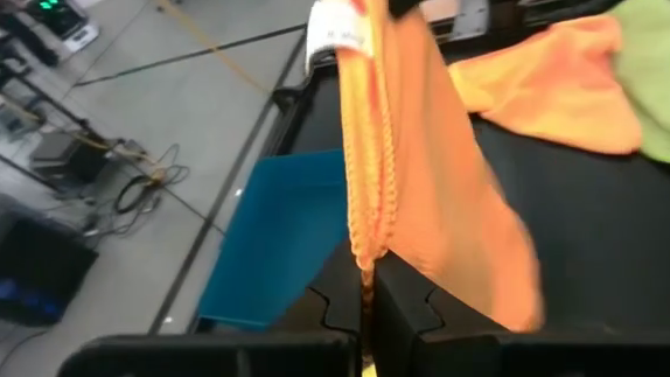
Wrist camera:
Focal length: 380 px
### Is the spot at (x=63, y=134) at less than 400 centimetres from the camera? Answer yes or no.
yes

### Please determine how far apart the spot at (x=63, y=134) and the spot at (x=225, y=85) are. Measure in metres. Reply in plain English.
The spot at (x=63, y=134) and the spot at (x=225, y=85) are 1.288 metres apart.

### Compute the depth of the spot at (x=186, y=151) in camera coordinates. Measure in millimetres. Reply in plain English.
The spot at (x=186, y=151) lies at roughly 2628 millimetres from the camera.

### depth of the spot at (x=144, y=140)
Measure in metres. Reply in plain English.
The depth of the spot at (x=144, y=140) is 2.984 metres.

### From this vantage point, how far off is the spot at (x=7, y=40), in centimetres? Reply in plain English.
Seen from the camera, the spot at (x=7, y=40) lies at a depth of 223.1 centimetres.

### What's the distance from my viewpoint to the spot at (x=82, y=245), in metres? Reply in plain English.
Seen from the camera, the spot at (x=82, y=245) lies at a depth of 2.273 metres.

